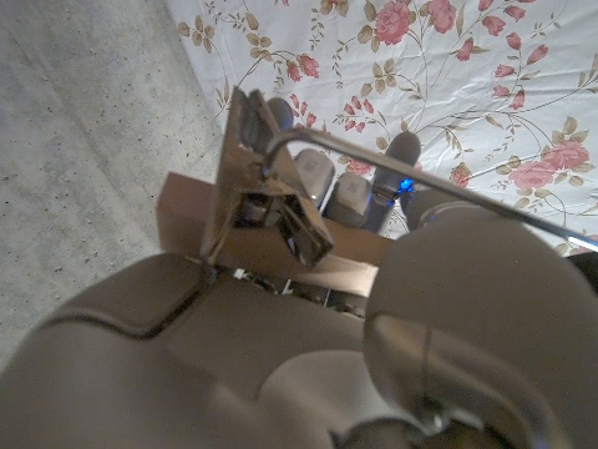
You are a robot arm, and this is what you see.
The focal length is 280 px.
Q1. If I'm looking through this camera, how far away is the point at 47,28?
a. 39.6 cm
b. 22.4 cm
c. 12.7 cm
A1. a

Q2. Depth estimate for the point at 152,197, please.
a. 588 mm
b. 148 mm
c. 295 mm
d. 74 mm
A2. a

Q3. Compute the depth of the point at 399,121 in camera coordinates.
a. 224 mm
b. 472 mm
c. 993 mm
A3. b

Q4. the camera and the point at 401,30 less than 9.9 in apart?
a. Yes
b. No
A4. b

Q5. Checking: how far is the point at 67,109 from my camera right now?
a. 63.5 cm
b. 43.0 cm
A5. b

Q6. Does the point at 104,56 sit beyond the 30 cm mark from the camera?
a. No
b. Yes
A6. b

